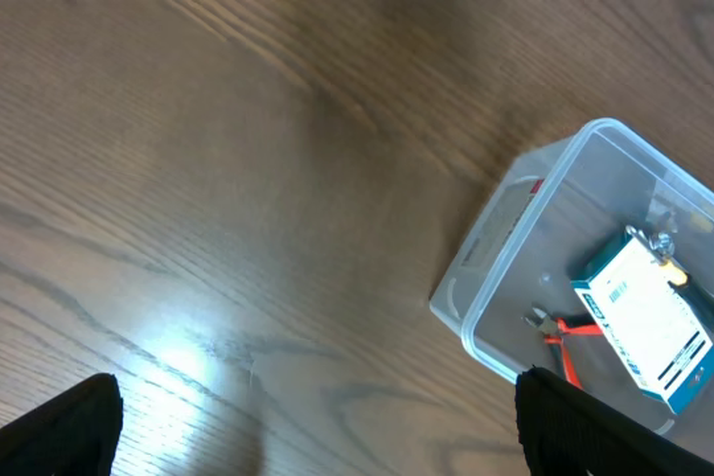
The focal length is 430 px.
right of the claw: the pliers?

yep

right of the claw: the container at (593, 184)?

yep

After a 60 cm push forward along its pointing axis, is the end effector still shy of the container?

nope

